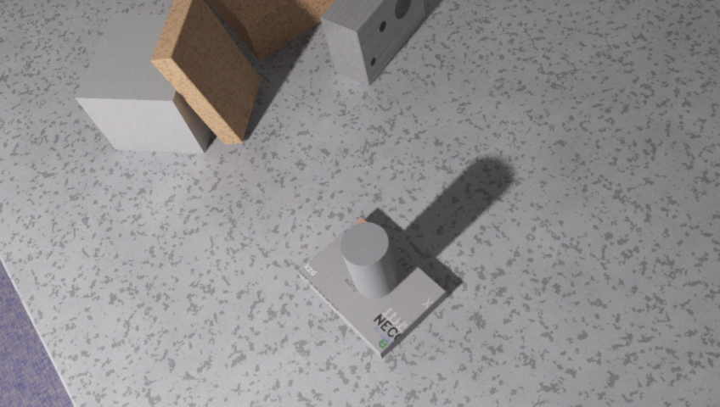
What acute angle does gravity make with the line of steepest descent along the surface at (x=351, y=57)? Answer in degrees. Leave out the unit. 0
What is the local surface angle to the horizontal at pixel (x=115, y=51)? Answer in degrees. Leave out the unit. 0
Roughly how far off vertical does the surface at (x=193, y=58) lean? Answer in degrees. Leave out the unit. 12
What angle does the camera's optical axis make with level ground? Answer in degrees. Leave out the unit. 58
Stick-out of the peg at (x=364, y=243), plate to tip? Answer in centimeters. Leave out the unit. 4
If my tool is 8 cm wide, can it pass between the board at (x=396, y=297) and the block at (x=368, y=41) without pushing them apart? yep
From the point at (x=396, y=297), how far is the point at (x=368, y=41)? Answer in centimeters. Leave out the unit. 17
